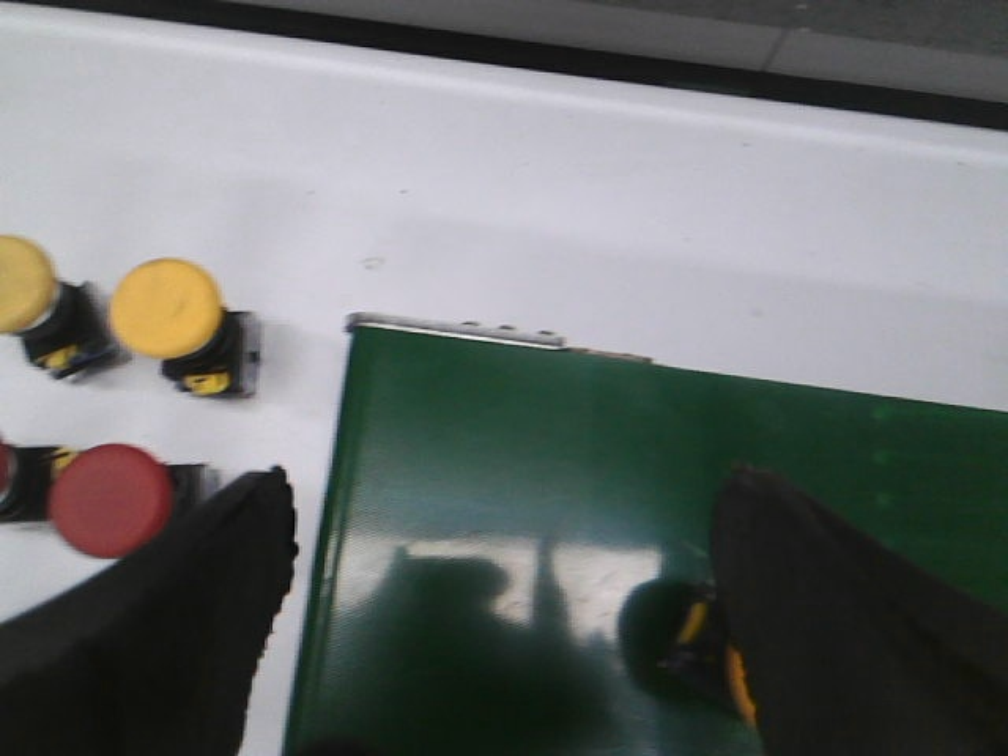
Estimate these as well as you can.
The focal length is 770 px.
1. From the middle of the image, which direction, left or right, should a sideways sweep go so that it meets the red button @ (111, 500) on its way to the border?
left
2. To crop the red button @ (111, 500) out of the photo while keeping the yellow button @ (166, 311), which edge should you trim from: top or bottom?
bottom
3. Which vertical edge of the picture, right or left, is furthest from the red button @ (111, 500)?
right
